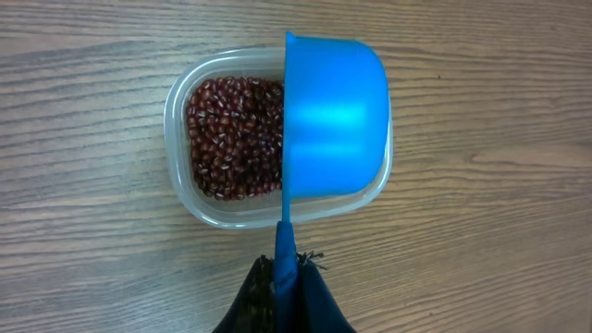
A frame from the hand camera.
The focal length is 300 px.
Less than 40cm between the lens and the spot at pixel (72,86)?
Answer:
yes
Looking at this photo, what's the depth of the spot at pixel (524,224) (centimeters)? Roughly is fine. Just the number.
Answer:
40
I'd like the distance from the camera to the spot at pixel (235,110). Answer in centimeters. Roughly is fine. Just the number.
Answer:
22
Between the spot at pixel (240,67) and the spot at pixel (93,126), what's closest to the camera?
Answer:
spot at pixel (240,67)
For the spot at pixel (60,177) and the spot at pixel (214,216), which is farther from the camera?
Answer:
spot at pixel (60,177)
